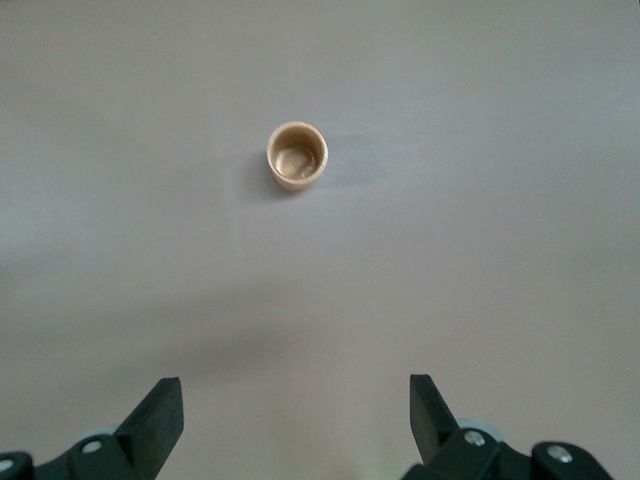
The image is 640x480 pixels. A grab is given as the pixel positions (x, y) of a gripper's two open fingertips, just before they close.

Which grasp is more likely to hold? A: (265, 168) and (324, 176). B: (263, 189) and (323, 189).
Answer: A

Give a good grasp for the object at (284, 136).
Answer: [[265, 163], [323, 176]]

